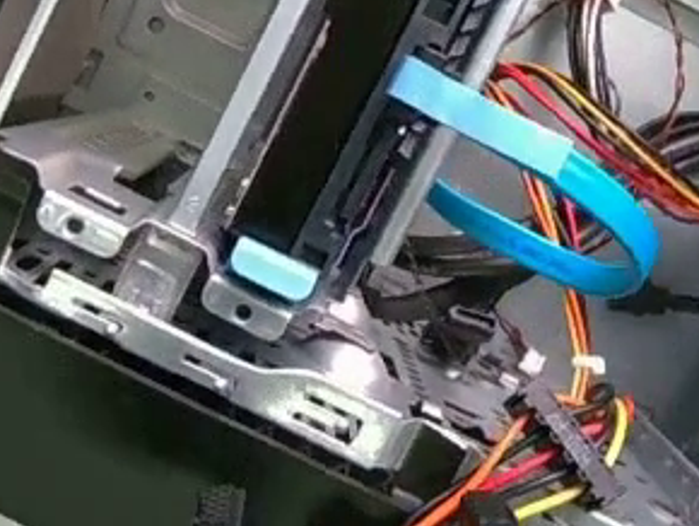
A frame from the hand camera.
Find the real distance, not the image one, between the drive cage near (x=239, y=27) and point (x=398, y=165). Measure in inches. Straight line: 6.1 in.
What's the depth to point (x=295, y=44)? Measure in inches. The camera is 7.1 in from point (x=295, y=44).
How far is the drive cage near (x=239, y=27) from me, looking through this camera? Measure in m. 0.321 m.
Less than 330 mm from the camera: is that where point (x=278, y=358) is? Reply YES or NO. YES
